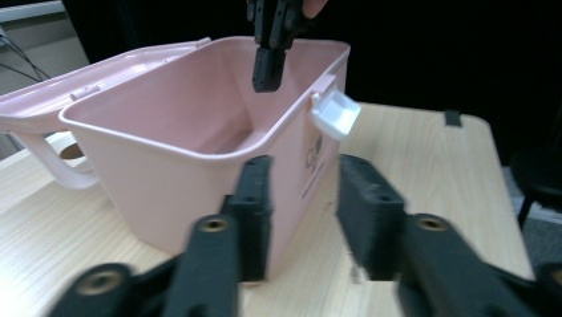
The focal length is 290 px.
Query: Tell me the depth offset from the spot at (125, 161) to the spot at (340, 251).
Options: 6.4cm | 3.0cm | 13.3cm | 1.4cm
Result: 6.4cm
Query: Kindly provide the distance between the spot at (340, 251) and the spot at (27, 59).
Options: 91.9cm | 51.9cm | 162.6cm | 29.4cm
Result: 162.6cm
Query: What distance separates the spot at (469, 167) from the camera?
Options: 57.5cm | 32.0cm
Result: 32.0cm
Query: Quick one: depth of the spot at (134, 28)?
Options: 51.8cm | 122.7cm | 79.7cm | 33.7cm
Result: 122.7cm
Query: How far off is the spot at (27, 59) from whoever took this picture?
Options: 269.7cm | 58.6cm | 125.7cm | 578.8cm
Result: 125.7cm
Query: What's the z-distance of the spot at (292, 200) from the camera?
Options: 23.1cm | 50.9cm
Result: 23.1cm
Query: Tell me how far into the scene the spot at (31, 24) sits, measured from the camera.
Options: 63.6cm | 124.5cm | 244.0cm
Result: 124.5cm
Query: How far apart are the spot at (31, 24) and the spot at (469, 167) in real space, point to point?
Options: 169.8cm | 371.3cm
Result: 169.8cm
